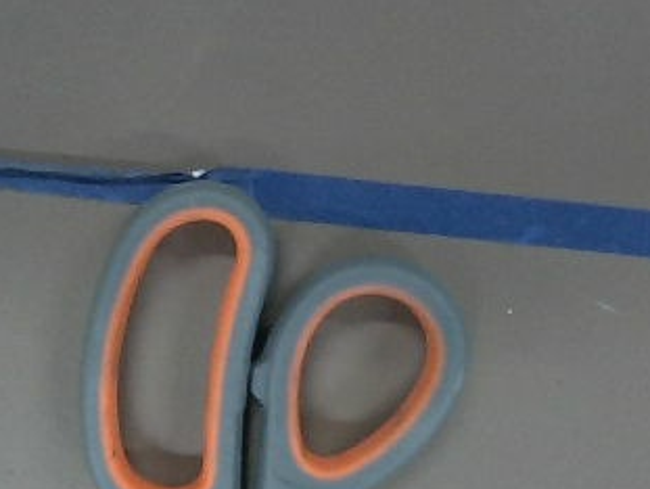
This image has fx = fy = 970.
Q: Give me the depth of the point at [586, 118]. (in centimetres) A rough figure will do. Tell me briefly.
A: I'd say 21 centimetres.
Q: Give me the depth of the point at [226, 88]. (in centimetres) A rough figure will do. Tell me briefly.
A: The depth is 20 centimetres.
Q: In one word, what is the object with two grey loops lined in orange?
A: Scissors
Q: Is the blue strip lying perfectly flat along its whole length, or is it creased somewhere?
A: Creased toward the left
Q: From the camera, how far is the point at [174, 230], in centimetres? A rough figure will do. Tell me briefly.
A: It's 20 centimetres away.
Q: Please report the distance between the lens and the scissors near [264, 393]. (in centimetres) A rough figure will do. Tell me briefly.
A: It's 20 centimetres away.
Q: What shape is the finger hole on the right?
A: Rounded teardrop
